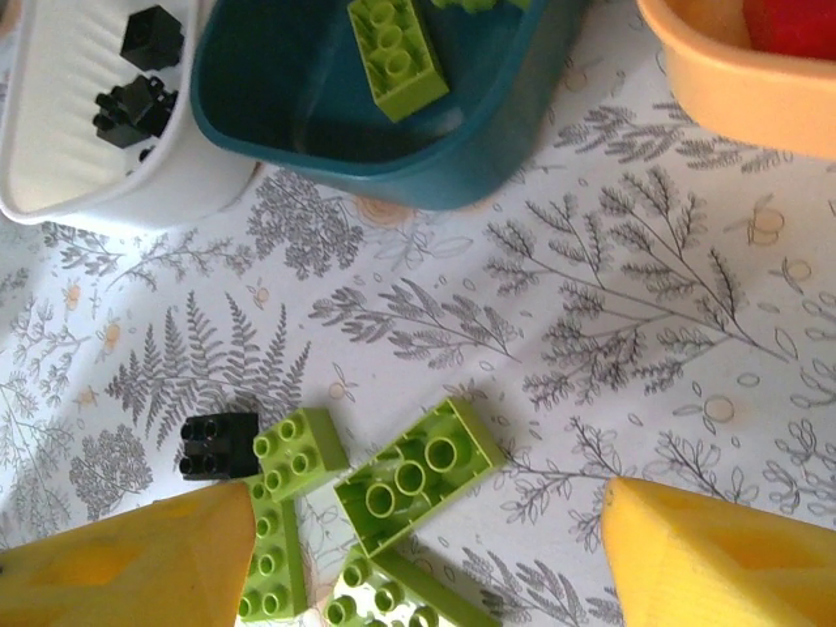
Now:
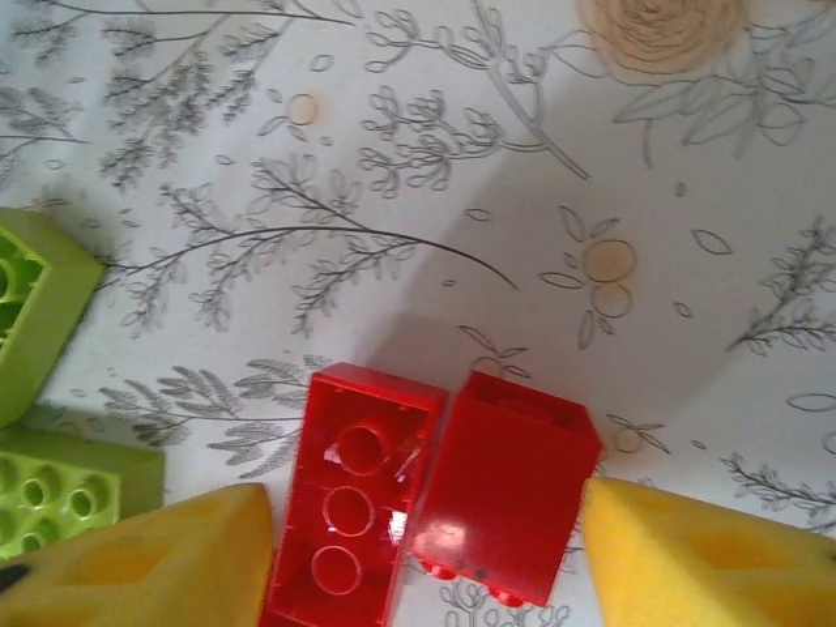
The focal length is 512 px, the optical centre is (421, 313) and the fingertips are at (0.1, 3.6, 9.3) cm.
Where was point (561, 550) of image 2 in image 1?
out of view
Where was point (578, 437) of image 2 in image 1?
out of view
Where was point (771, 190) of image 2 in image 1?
out of view
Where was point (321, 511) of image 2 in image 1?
out of view
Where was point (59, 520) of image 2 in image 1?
out of view
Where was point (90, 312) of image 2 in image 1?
[479, 487]
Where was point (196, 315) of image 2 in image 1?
[570, 528]
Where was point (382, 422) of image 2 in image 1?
out of view
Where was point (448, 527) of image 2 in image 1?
out of view
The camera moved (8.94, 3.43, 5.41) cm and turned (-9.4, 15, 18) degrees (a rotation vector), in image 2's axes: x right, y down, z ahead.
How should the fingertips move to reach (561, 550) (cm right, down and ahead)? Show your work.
Match in image 1: out of view, so can't triangulate
Depth by eye: about 10.6 cm
Right of the camera = (x - centre x) * depth / focal length = (561 - 421) * 10.6 / 512 = 2.9 cm
Down from the camera = (y - centre y) * depth / focal length = (550 - 313) * 10.6 / 512 = 4.9 cm
From the fingertips = (right, down, depth) - fingertips = (2.9, 4.9, 10.6) - (0.1, 3.6, 9.3) = (2.8, 1.3, 1.3) cm
Between the fingers? no
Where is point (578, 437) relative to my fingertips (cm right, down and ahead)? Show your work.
Match in image 1: out of view, so can't triangulate
Depth by eye: about 10.5 cm
Right of the camera = (x - centre x) * depth / focal length = (578 - 421) * 10.5 / 512 = 3.2 cm
Down from the camera = (y - centre y) * depth / focal length = (437 - 313) * 10.5 / 512 = 2.5 cm
From the fingertips = (right, down, depth) - fingertips = (3.2, 2.5, 10.5) - (0.1, 3.6, 9.3) = (3.1, -1.1, 1.2) cm
Between the fingers? maybe
